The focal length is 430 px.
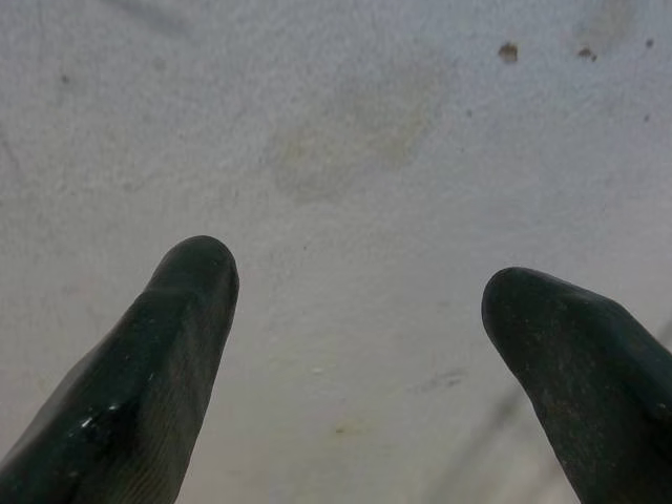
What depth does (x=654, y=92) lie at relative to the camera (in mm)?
179

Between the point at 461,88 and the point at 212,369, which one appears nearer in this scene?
the point at 212,369

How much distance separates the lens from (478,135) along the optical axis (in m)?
0.17

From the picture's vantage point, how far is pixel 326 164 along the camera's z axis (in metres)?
0.17

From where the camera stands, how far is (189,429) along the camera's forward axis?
74 millimetres

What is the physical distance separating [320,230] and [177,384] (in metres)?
0.12

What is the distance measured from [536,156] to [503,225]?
35 millimetres

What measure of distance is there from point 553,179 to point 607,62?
50 millimetres

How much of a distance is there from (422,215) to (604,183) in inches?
3.57

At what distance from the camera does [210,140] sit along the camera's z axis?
151mm

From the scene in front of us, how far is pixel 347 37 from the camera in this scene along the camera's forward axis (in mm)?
143

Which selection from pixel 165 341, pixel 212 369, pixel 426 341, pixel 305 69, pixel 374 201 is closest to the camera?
pixel 165 341

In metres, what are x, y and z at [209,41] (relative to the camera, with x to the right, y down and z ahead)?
(-0.041, -0.066, 0.134)

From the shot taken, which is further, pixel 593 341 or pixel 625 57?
pixel 625 57

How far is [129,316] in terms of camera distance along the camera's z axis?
0.07 m

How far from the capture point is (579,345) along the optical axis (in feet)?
0.23

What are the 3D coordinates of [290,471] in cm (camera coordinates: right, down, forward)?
(-3.2, 14.6, 27.8)

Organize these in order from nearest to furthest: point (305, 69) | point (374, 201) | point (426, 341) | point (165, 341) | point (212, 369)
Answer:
point (165, 341), point (212, 369), point (305, 69), point (374, 201), point (426, 341)

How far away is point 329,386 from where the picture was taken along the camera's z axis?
0.796 ft

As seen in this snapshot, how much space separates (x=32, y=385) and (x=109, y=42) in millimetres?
159

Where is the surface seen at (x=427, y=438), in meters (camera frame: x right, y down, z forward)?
(0.062, 0.130, 0.292)

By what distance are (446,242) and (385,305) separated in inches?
1.74

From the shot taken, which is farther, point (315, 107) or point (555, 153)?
point (555, 153)
